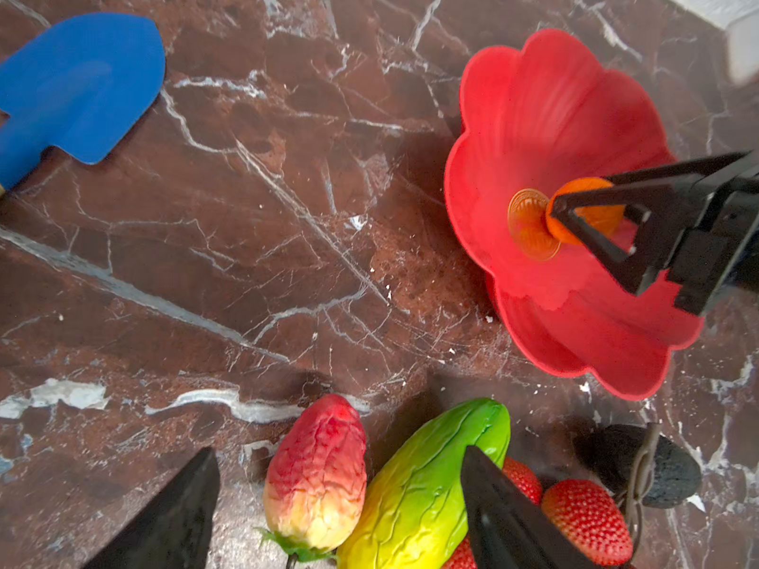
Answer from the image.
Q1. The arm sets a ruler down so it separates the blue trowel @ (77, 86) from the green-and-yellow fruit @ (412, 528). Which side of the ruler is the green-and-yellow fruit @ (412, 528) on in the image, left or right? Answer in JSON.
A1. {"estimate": "right"}

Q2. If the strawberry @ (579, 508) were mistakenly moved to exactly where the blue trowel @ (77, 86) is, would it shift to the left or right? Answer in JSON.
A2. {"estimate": "left"}

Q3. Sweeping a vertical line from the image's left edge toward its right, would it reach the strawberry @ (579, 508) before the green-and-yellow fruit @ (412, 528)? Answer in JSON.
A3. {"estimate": "no"}

